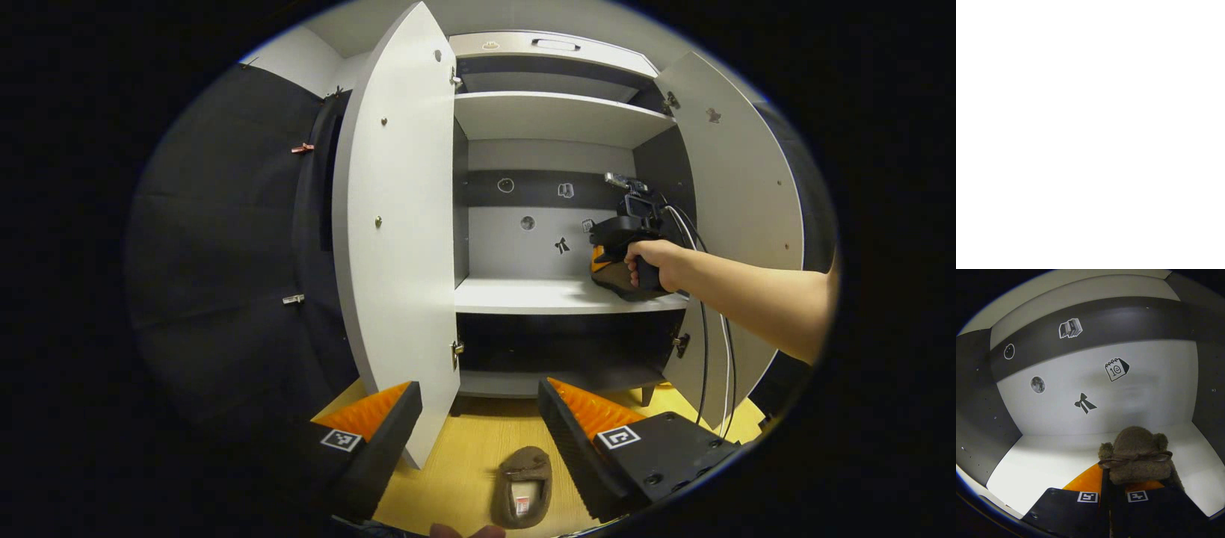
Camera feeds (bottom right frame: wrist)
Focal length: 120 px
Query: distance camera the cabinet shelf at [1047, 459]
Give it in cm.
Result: That's 21.8 cm.
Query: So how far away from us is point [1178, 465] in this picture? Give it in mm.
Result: The depth is 123 mm.
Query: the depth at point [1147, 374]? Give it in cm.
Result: I'd say 18.8 cm.
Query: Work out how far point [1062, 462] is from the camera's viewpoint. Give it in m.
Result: Approximately 0.205 m.
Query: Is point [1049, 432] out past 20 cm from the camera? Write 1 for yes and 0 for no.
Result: 1
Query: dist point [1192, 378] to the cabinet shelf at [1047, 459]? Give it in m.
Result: ~0.352 m
